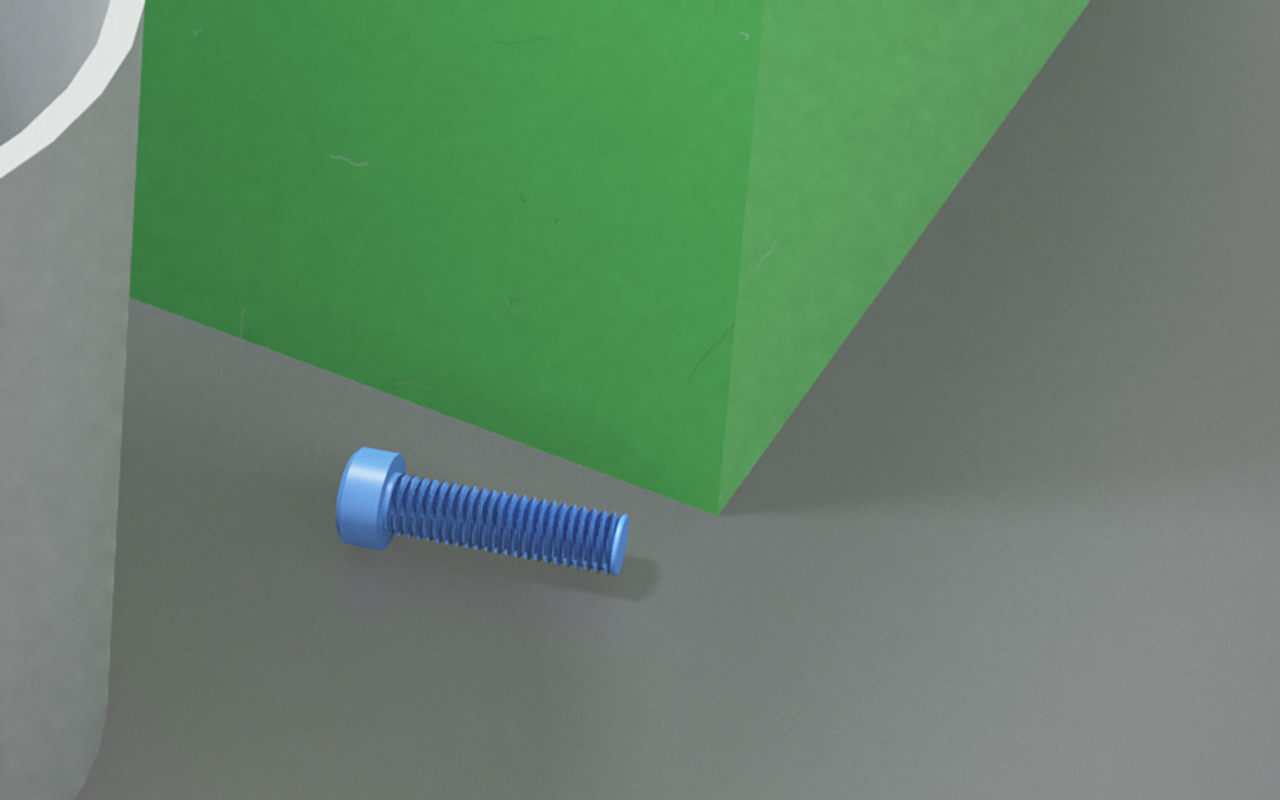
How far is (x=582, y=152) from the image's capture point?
25.5 cm

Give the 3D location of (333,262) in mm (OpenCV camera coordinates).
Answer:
(-41, -18, 285)

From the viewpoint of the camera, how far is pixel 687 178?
25.0 cm

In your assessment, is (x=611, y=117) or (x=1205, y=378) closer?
(x=611, y=117)

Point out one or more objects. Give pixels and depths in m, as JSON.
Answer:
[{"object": "bolt", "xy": [470, 517], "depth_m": 0.264}]

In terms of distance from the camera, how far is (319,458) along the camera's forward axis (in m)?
0.284

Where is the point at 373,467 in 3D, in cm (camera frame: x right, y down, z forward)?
(-3.3, 0.8, 26.5)

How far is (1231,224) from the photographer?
0.337 metres

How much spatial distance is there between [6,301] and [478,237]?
0.099 meters

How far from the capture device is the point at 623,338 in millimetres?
269

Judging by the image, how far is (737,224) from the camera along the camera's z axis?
25.0cm

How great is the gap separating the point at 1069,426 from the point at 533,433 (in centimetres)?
7.4

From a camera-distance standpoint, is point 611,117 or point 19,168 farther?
point 611,117

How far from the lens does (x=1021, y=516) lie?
0.281m

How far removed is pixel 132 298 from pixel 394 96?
67mm

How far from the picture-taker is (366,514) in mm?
263

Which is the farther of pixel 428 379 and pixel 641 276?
pixel 428 379
